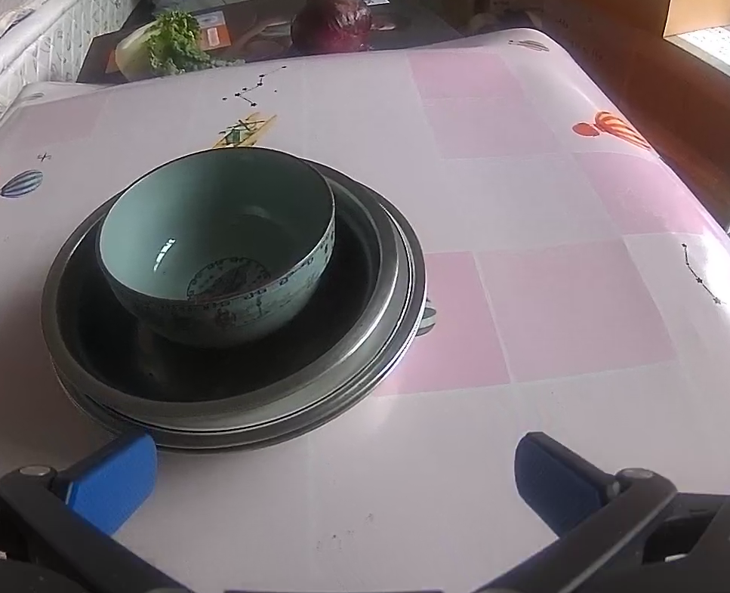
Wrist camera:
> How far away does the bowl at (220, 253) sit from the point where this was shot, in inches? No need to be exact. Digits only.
12
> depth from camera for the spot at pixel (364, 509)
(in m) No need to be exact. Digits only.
0.23
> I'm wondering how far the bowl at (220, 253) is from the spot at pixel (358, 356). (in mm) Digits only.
113
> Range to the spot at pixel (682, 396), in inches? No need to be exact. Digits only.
10
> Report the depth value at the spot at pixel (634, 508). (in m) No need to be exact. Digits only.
0.08
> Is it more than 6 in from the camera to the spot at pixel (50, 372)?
Yes.
